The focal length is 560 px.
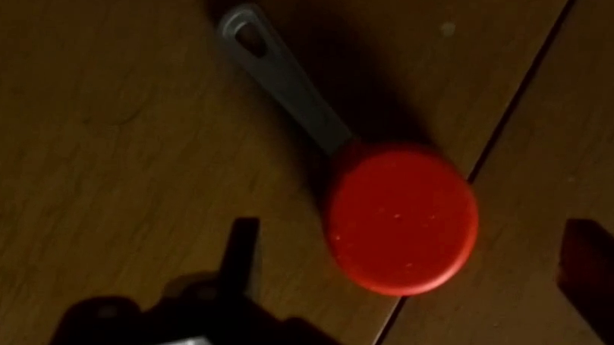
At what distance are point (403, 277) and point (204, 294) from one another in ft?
0.281

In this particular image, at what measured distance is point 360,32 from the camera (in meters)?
0.216

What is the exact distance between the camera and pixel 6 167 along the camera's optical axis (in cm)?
22.6

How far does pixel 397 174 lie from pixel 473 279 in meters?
0.067

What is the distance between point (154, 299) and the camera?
0.744 ft

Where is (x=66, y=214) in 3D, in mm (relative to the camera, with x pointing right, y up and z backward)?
(-98, -17, -226)

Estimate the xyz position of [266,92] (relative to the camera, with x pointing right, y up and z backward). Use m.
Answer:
(-0.016, 0.031, -0.219)

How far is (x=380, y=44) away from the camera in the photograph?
0.216m

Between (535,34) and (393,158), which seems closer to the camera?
(393,158)

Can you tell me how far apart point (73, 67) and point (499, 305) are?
0.637 ft

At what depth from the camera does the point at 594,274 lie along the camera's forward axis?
141 millimetres

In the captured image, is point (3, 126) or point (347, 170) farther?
point (3, 126)

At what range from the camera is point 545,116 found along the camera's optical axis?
0.702ft

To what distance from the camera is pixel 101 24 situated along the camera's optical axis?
22.2cm

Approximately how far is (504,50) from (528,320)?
0.106 metres

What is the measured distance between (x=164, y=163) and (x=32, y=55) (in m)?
0.068

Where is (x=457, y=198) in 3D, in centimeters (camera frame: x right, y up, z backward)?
(4.9, -0.8, -18.0)

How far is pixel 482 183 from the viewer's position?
217 mm

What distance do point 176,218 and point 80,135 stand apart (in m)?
0.051

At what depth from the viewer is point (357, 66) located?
0.217 metres
